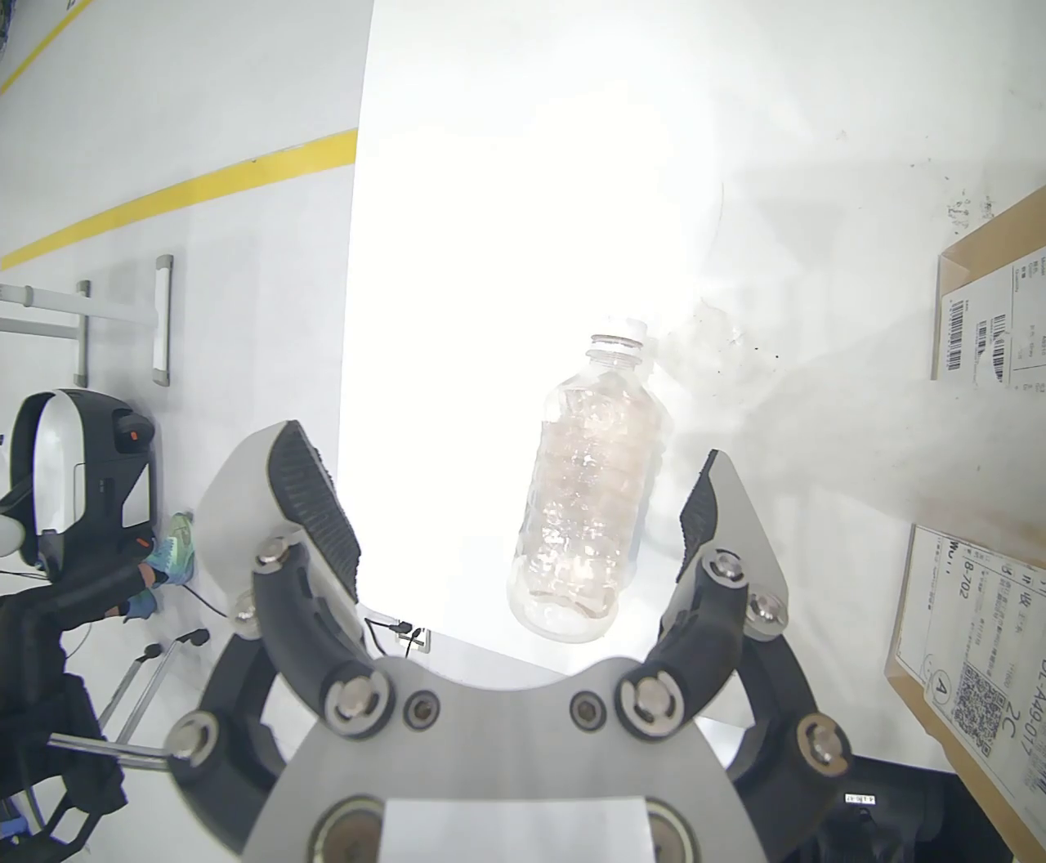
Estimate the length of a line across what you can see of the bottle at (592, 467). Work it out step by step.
Physical size ≈ 18.0 cm
Edge pixels: (556, 639), (623, 320)
Size in pixels = √((623 − 556)² + (639 − 320)²) = 326 px
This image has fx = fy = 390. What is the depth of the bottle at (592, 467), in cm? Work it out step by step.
Distance = focal length × physical size ÷ size in pixels = 390 × 18.0 ÷ 326 = 21.5 cm
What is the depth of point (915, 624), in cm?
19.4
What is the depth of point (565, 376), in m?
0.266
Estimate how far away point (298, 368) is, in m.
1.152
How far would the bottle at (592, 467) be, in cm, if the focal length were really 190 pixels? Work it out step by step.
Distance = focal length × physical size ÷ size in pixels = 190 × 18.0 ÷ 326 = 10.5 cm
